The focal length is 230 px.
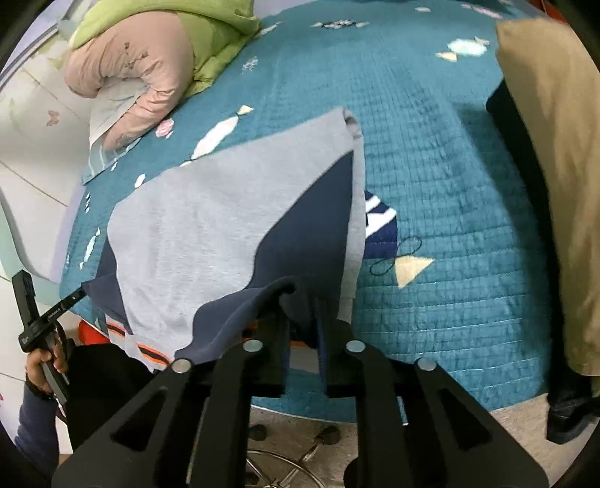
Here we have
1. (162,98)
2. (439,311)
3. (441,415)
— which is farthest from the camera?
(162,98)

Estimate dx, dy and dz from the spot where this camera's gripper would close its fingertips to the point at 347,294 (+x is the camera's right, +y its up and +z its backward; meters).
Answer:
(0.037, -0.005, -0.057)

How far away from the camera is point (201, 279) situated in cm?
22.5

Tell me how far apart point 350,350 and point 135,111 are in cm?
74.8

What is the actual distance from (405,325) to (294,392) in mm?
116

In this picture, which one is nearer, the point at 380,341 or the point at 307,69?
the point at 380,341

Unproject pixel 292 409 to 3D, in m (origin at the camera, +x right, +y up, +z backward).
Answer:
(-0.008, -0.156, -0.178)

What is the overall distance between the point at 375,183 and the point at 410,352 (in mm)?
162

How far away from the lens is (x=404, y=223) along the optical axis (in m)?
0.195

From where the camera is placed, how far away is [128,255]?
29.0 cm

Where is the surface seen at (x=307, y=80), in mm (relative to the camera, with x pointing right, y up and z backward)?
(12, 277, -319)

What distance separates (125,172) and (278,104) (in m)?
0.521

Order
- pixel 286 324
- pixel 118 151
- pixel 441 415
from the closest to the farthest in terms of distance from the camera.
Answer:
pixel 441 415 < pixel 286 324 < pixel 118 151

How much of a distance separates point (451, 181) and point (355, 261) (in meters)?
0.125

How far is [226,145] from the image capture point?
13.17 inches

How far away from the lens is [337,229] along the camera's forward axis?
0.195 m

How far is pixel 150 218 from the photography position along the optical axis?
28.7 cm

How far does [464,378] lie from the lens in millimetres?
133

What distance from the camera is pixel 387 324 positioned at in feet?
0.575

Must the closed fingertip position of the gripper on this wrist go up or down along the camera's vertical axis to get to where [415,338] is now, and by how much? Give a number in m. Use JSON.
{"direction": "down", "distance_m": 0.041}

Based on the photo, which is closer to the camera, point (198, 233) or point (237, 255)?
point (237, 255)

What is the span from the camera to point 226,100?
39.7cm

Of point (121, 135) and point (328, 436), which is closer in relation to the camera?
point (328, 436)

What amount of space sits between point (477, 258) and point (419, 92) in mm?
226

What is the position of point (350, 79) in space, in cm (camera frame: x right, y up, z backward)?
(7.7, 25.1, -28.2)

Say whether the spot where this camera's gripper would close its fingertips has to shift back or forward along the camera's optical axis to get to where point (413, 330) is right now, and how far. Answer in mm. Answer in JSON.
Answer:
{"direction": "forward", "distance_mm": 36}

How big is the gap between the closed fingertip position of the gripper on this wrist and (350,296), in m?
0.070
